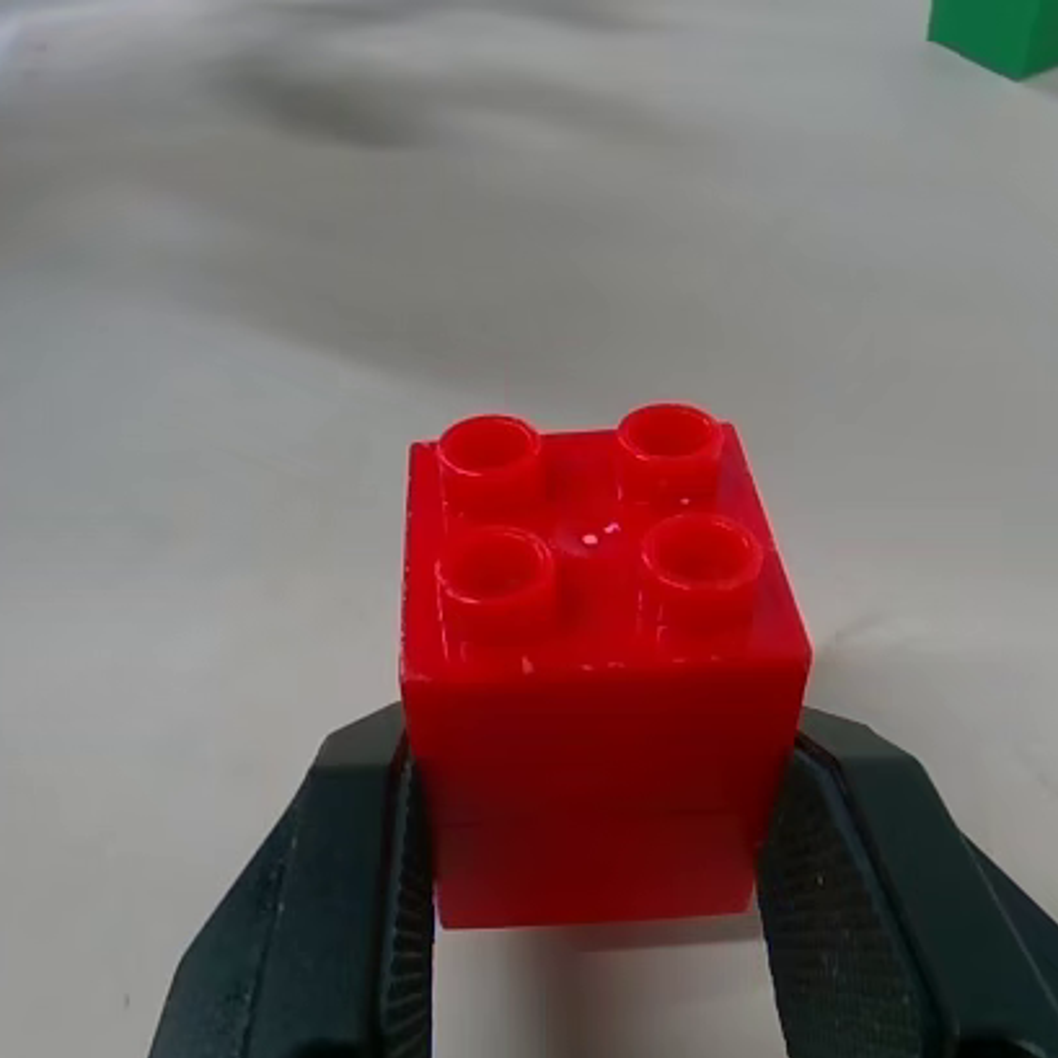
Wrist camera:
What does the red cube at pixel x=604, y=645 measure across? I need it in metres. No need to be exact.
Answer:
0.03 metres
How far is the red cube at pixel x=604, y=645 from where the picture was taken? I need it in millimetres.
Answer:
77 millimetres
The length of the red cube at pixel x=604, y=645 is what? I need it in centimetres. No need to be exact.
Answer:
5 centimetres
